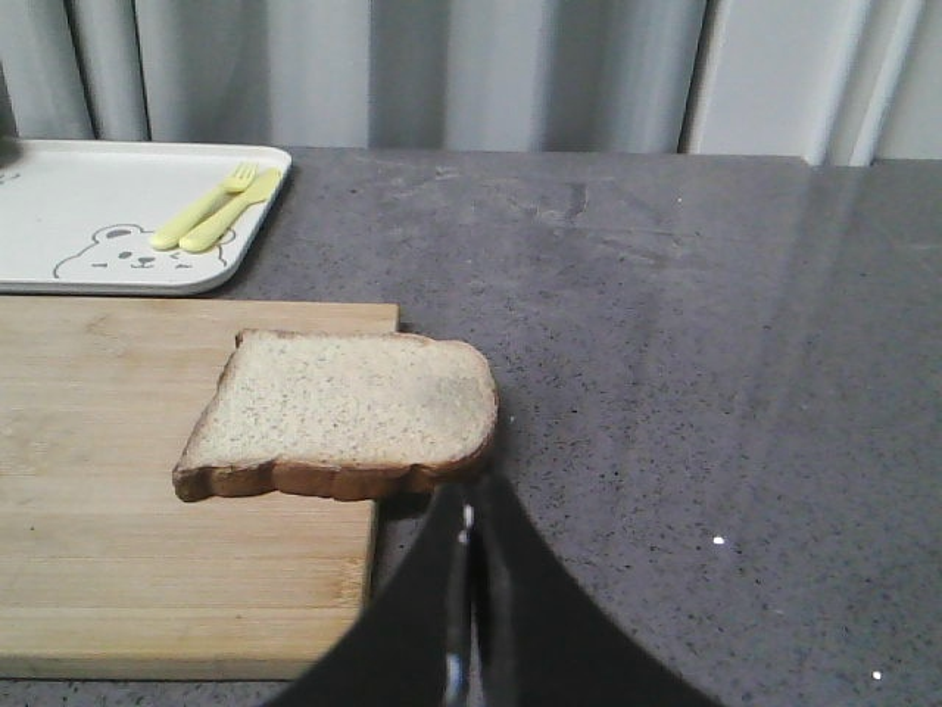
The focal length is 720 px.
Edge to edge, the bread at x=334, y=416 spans 13.5 cm.
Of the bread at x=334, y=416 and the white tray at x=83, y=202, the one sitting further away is the white tray.
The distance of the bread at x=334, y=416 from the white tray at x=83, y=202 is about 38.9 cm.
